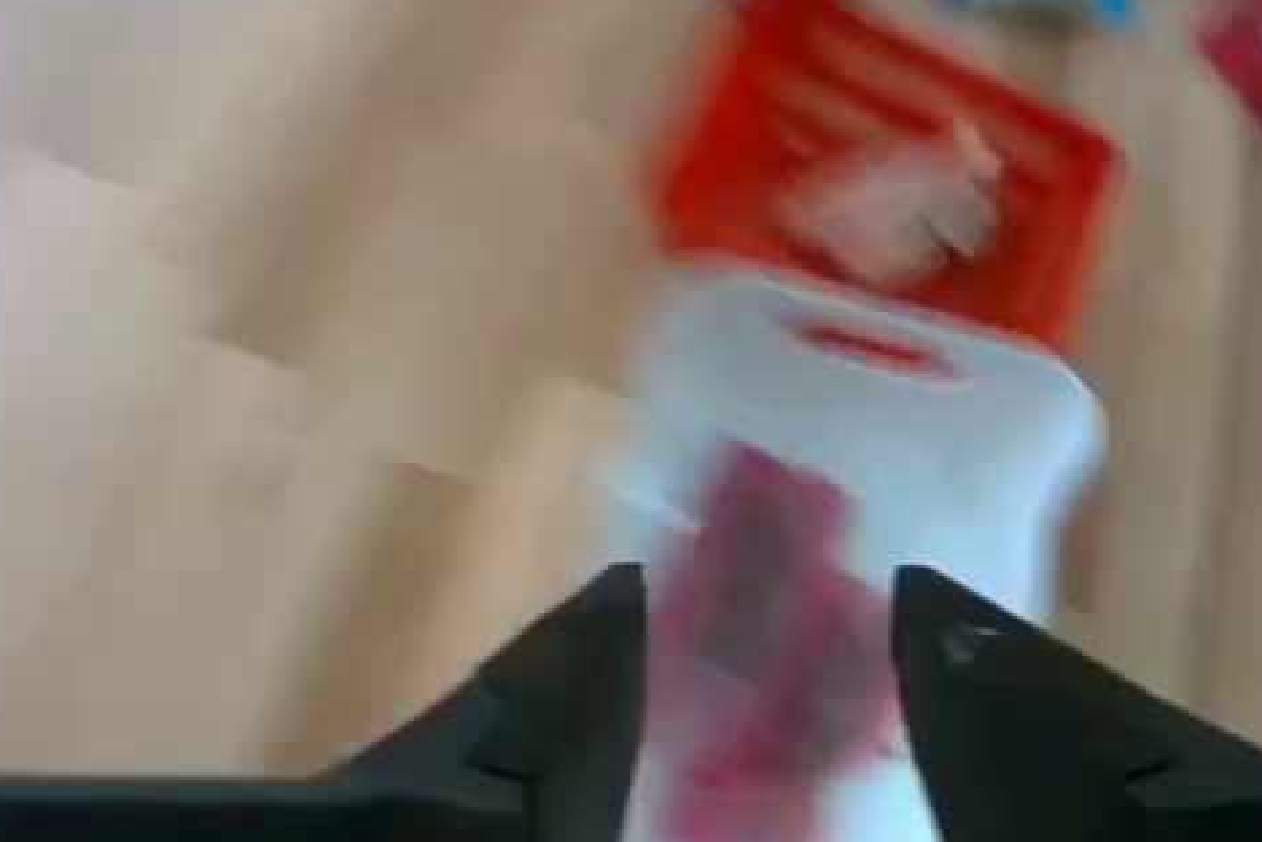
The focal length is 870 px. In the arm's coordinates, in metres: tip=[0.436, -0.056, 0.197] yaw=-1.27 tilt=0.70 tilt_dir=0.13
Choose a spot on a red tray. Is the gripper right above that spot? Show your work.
Red tray: at (830, 84)
Spot straight below the gripper: (647, 711)
Offset right in the image ≈ 0.065 m
Offset up in the image ≈ 0.240 m
Image right, in the arm's axes = (cos(yaw), sin(yaw)) = (cos(-1.27), sin(-1.27)) = (0.296, -0.955)
Image up, in the arm's axes = (-sin(yaw), cos(yaw)) = (0.955, 0.296)
Move = offset right × image right + offset up × image up = 0.065 × (0.296, -0.955) + 0.240 × (0.955, 0.296) = (0.248, 0.009) m
Goal = tip + move = (0.436, -0.056) + (0.248, 0.009) = (0.684, -0.047) m
Distance to move = √(0.248² + 0.009²) = 0.248 m
Lined up (within 0.02 m)? 0.248 ≥ 0.02, so no
